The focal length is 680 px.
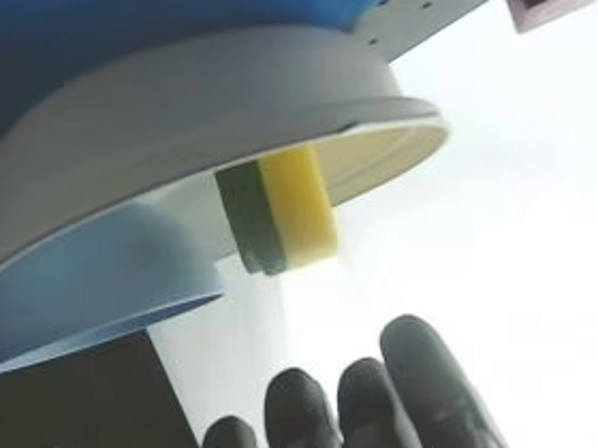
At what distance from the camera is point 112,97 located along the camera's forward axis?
0.206 metres

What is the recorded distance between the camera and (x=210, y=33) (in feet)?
0.726

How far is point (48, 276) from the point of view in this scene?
0.985ft

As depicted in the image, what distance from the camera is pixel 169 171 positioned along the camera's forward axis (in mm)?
192
